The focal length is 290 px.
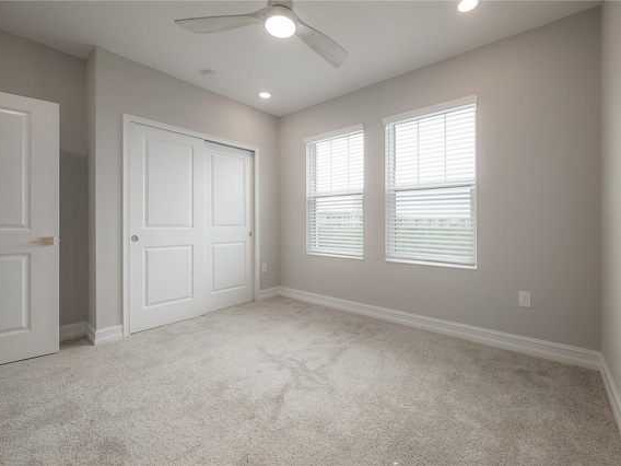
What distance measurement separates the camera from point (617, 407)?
5.07ft

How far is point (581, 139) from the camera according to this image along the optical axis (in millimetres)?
2134

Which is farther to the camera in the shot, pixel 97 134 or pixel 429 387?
pixel 97 134

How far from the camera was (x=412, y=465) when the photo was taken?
1.29 meters

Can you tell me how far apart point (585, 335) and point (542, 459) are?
135 cm

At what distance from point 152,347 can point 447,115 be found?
3510 mm

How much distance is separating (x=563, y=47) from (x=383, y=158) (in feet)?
5.59

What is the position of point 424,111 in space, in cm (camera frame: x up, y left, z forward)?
(124, -117, 294)

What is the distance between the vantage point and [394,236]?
326 cm

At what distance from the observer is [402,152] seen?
3171mm

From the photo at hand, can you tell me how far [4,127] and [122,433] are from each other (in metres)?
2.45

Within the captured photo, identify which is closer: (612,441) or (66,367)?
(612,441)

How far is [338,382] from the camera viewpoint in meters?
2.02

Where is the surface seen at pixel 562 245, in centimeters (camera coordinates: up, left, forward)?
(-10, -199, 222)

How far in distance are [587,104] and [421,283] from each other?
1.98 meters

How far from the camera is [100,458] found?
4.61ft

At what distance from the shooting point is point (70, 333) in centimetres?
295

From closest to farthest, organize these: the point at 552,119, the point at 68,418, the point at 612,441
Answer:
the point at 612,441, the point at 68,418, the point at 552,119

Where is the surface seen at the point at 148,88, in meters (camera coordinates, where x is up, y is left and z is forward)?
(1.50, 1.67, 3.13)

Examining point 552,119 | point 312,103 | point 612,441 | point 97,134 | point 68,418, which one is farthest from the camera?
point 312,103

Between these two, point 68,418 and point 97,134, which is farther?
point 97,134

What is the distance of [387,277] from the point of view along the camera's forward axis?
3293 millimetres

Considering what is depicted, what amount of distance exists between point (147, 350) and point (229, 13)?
2.85m
